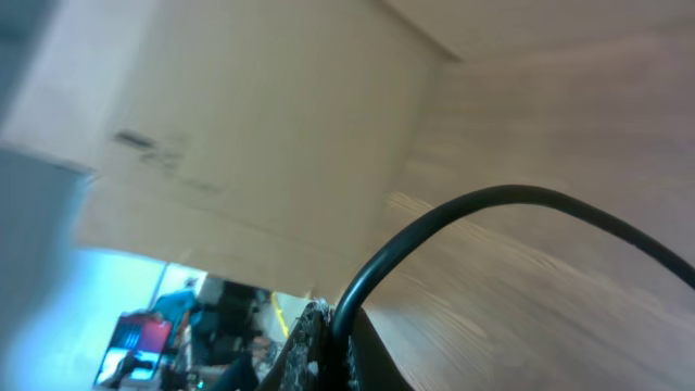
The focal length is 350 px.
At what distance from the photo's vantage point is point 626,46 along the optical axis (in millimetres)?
557

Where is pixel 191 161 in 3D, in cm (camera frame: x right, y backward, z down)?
(-33.9, -78.0, -7.2)

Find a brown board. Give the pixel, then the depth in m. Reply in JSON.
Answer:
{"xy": [250, 141], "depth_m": 0.819}

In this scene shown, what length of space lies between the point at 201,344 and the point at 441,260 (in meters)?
3.19

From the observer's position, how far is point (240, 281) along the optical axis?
880 mm

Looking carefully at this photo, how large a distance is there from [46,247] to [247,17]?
3635 millimetres

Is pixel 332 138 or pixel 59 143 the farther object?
pixel 332 138

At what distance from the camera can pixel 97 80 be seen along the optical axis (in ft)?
2.25

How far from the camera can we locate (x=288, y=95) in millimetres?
829

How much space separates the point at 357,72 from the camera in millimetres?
880

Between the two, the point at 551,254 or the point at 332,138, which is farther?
the point at 332,138

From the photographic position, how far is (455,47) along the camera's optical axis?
86.3 cm

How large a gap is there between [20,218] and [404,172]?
373.3 centimetres

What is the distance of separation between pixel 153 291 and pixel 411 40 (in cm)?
373.0

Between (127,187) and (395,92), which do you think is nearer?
(127,187)

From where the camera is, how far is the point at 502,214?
0.65m

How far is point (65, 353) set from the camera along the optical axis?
3.42m

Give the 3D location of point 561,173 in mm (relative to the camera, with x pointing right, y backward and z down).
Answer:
(358, -576, -34)
